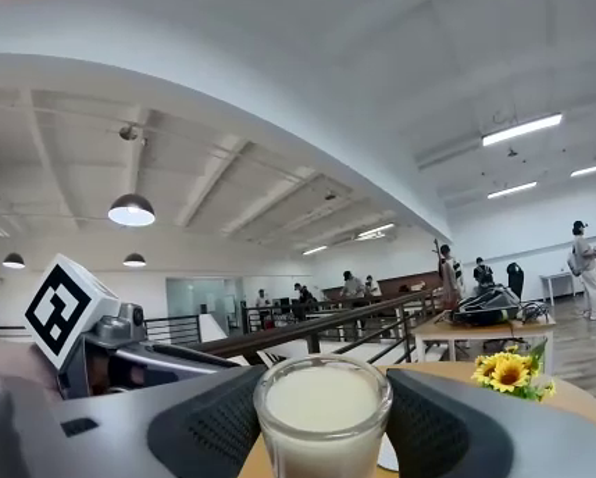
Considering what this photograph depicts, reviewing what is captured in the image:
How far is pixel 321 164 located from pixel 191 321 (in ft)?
21.01

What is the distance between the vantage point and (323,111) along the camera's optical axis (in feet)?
5.69

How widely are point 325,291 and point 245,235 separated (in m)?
3.37

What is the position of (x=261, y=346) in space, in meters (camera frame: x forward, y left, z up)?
(0.859, 0.171, -0.473)

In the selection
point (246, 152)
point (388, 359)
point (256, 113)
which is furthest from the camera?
point (246, 152)

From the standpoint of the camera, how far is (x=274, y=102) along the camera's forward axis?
1330 mm

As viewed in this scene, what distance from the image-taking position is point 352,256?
6606 mm

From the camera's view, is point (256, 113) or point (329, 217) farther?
point (329, 217)

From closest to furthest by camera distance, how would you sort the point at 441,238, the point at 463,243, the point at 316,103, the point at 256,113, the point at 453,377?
the point at 453,377 → the point at 256,113 → the point at 316,103 → the point at 441,238 → the point at 463,243

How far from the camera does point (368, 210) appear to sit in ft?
18.79

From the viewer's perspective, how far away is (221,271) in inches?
272.86

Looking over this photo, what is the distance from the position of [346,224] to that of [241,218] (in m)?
3.23

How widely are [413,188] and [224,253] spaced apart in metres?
6.12

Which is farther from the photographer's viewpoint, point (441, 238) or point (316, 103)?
point (441, 238)

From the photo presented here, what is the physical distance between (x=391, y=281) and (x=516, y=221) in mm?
4136

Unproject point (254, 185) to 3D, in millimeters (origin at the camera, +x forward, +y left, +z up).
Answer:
(4791, 980, 1217)

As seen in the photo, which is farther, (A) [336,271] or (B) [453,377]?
(A) [336,271]

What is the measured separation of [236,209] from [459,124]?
17.735ft

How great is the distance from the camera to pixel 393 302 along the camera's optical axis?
70.14 inches

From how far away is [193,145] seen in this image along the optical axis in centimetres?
337.3

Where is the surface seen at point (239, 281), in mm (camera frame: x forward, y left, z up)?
(7083, 2028, -1422)

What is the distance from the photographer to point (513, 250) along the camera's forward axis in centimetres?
391.2

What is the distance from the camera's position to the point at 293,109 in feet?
4.77
